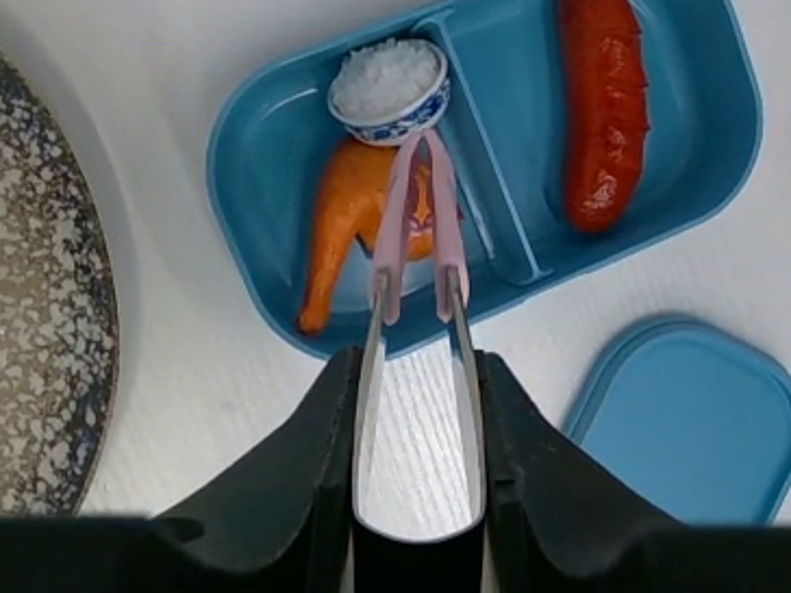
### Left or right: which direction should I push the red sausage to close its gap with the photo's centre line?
left

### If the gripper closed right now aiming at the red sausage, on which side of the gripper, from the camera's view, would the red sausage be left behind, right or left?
right

